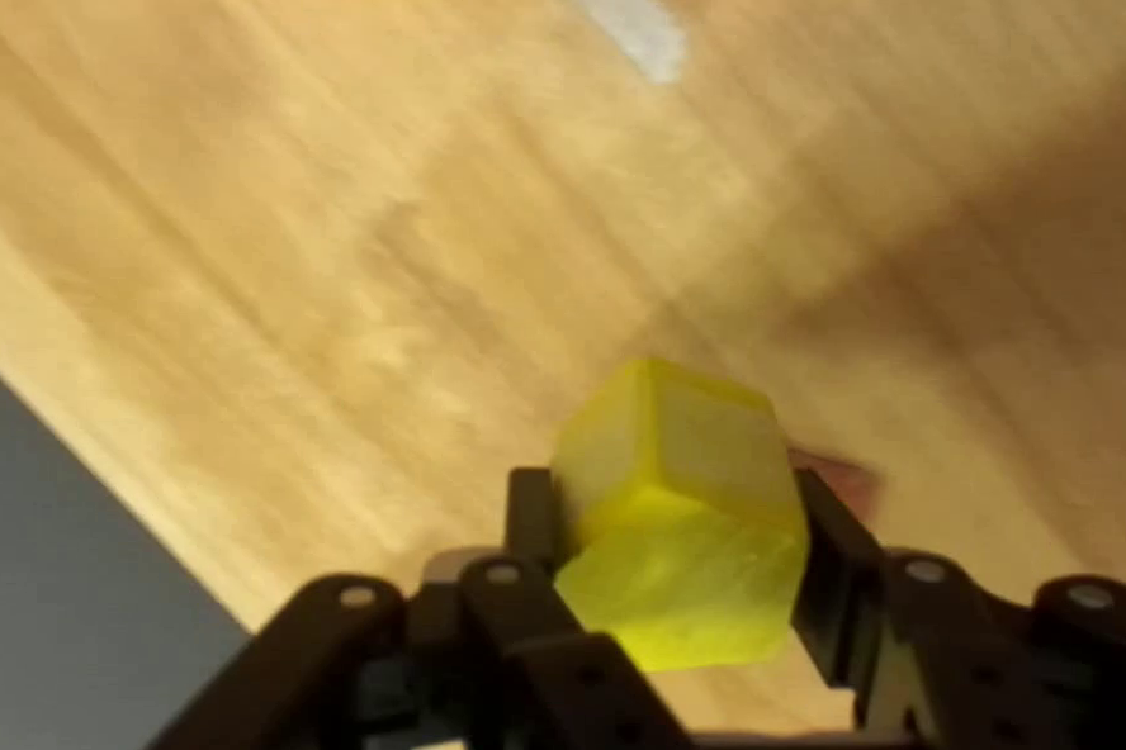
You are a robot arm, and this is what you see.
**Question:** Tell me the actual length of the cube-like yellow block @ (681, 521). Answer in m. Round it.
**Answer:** 0.06 m.

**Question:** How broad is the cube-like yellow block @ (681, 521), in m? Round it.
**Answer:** 0.04 m.

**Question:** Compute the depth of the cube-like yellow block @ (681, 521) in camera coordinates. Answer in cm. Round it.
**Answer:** 14 cm.

